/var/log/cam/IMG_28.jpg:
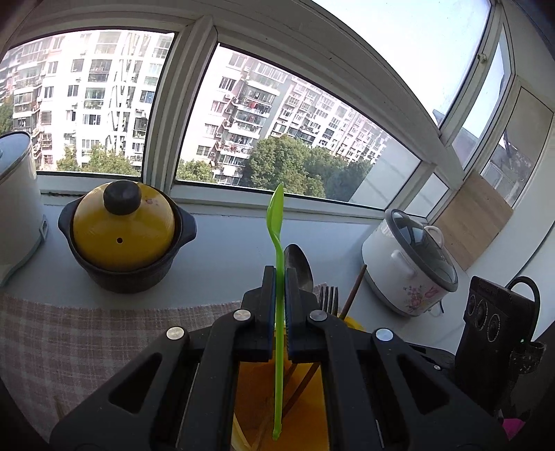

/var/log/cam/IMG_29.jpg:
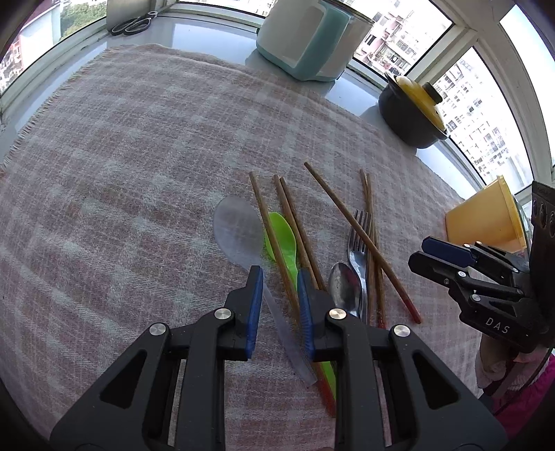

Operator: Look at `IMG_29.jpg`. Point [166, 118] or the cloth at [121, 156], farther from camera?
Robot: point [166, 118]
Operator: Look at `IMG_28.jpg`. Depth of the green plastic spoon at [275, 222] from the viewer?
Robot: approx. 0.141 meters
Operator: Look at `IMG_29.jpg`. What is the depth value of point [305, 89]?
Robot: approx. 0.277 meters
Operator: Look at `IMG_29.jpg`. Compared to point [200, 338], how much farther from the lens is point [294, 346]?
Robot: approx. 0.076 meters
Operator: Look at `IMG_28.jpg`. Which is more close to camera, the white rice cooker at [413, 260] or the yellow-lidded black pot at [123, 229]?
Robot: the yellow-lidded black pot
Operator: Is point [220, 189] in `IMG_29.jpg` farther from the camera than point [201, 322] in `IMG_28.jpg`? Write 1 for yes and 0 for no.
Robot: 0
